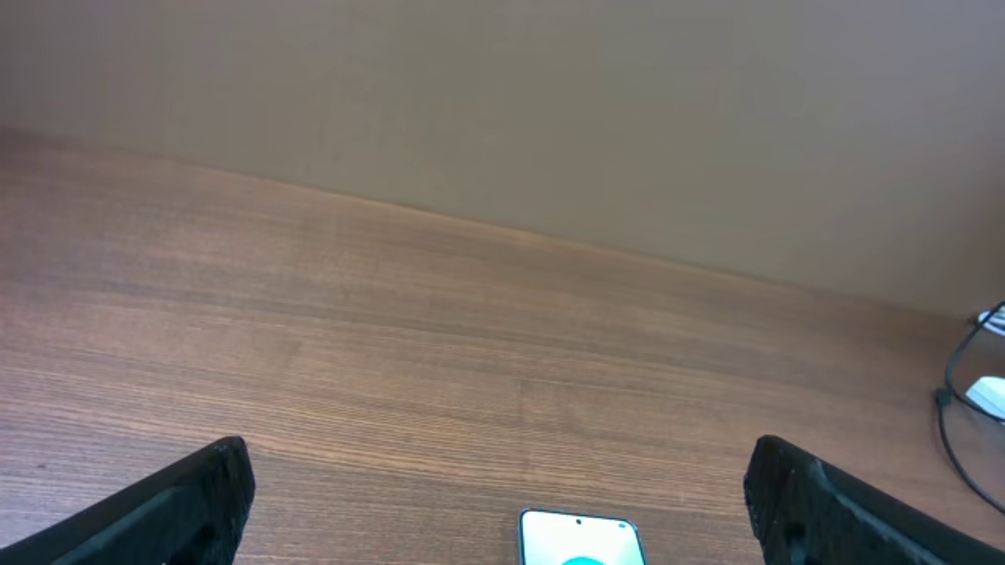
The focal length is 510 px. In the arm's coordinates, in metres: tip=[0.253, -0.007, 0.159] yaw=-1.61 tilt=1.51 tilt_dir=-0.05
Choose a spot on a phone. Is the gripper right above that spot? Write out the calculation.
Phone: pixel (562, 539)
Where the gripper would land: below the image
Gap right in the image ≈ 0.074 m
Gap up in the image ≈ 0.102 m
Image right, in the arm's axes = (cos(yaw), sin(yaw)) = (cos(-1.61), sin(-1.61)) = (-0.039, -0.999)
Image up, in the arm's axes = (-sin(yaw), cos(yaw)) = (0.999, -0.039)
Move = gap right × image right + gap up × image up = 0.074 × (-0.039, -0.999) + 0.102 × (0.999, -0.039) = (0.099, -0.078) m
Goal = tip + move = (0.253, -0.007) + (0.099, -0.078) = (0.352, -0.085) m
Distance to move = √(0.099² + (-0.078)²) = 0.126 m
Lined up (within 0.02 m)? 0.126 ≥ 0.02, so no
